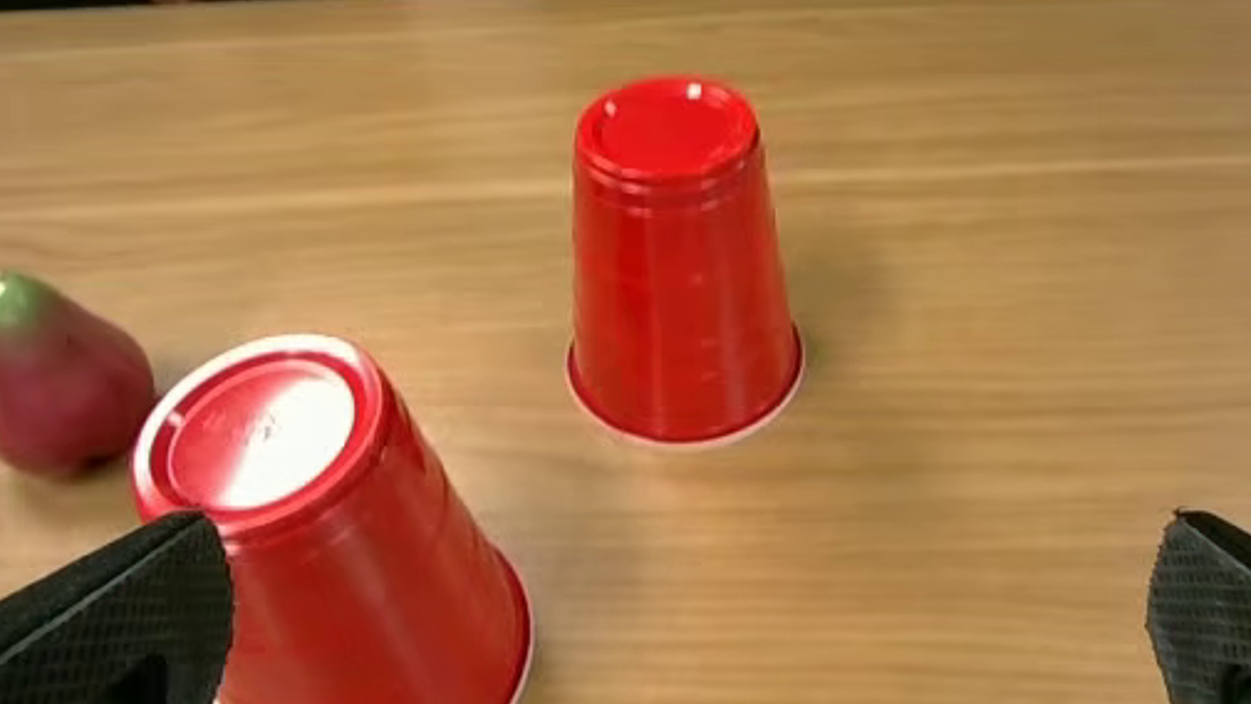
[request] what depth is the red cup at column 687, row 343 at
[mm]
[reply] 340 mm
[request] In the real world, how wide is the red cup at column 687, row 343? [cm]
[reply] 7.3 cm
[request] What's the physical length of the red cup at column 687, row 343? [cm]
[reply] 13.5 cm
